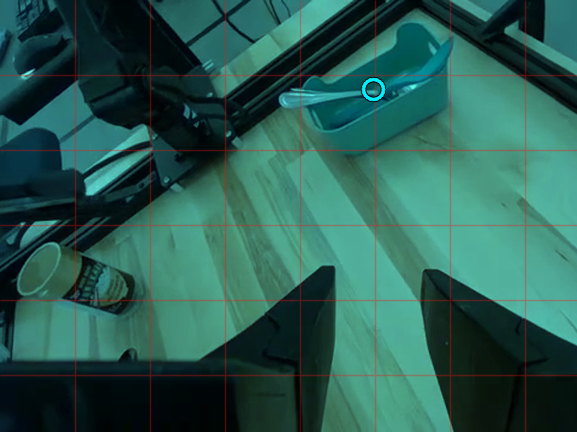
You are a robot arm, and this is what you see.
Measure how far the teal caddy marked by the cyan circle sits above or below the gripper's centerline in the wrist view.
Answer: up by 0.035 metres
